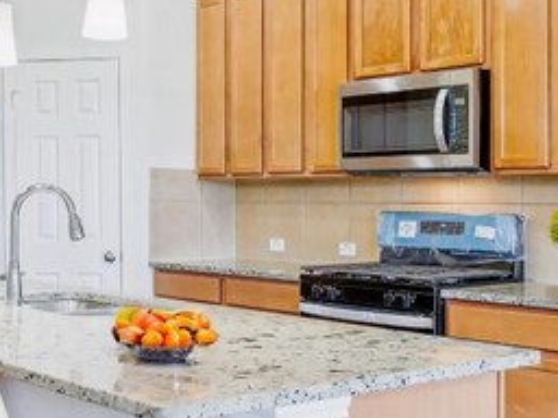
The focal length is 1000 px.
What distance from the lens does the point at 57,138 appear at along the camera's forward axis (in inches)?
212

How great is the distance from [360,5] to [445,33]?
1.70ft

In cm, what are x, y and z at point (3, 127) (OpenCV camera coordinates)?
(-152, -45, 537)

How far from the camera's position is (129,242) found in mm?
5329

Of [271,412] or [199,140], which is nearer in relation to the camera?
[271,412]

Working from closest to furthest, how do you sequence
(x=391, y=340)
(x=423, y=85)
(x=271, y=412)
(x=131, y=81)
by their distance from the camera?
(x=271, y=412)
(x=391, y=340)
(x=423, y=85)
(x=131, y=81)

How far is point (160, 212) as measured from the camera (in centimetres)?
543

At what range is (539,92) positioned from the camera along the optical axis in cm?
407

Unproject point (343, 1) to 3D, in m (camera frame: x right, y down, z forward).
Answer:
(0.30, -0.99, 4.80)

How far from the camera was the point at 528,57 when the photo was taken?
4.10 m

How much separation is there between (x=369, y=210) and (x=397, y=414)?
9.79 ft

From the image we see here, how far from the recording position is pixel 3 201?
5.36m

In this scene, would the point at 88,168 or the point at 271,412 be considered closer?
the point at 271,412

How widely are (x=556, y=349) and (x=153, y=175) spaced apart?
98.1 inches

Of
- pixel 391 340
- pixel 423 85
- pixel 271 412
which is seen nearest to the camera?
pixel 271 412

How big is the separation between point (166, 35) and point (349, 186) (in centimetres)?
131

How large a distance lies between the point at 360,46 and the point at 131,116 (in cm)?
133

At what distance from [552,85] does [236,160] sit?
6.08 ft

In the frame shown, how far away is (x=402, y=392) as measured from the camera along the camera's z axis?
216 centimetres

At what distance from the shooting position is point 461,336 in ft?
12.9

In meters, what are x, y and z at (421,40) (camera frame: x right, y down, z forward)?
(0.62, -0.74, 4.47)

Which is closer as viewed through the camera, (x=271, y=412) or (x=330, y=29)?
(x=271, y=412)

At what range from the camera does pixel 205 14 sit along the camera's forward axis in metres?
5.50
